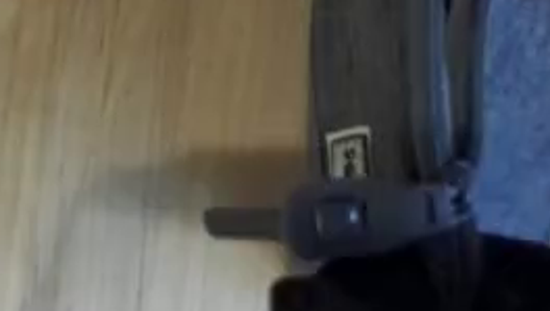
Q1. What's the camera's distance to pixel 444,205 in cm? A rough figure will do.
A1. 17 centimeters.

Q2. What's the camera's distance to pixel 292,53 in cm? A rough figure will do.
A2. 28 centimeters.

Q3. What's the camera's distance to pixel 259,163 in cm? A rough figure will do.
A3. 27 centimeters.

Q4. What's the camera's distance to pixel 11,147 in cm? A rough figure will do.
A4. 28 centimeters.

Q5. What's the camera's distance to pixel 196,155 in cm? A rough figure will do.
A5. 28 centimeters.

